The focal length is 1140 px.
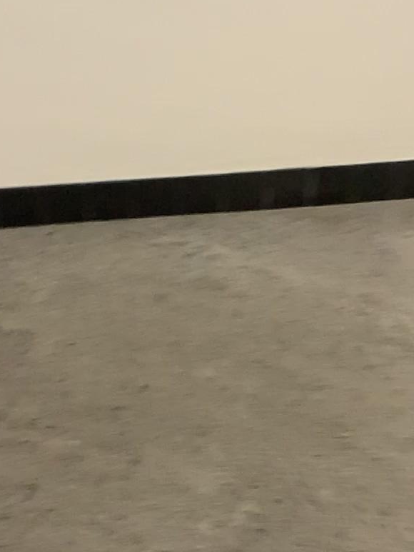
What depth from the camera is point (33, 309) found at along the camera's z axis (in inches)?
86.4

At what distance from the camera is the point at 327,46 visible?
236cm

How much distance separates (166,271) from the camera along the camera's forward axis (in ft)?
7.58

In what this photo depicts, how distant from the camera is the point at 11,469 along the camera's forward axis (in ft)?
6.03

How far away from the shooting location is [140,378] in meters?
2.03

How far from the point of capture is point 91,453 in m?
1.87

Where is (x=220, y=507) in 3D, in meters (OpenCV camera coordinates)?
(0.02, 0.36, 1.78)

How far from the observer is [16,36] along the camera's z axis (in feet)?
7.32

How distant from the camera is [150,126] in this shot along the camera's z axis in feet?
7.89

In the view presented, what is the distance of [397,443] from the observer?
1.90 meters

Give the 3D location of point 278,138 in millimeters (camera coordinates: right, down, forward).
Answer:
(155, -296, 2471)
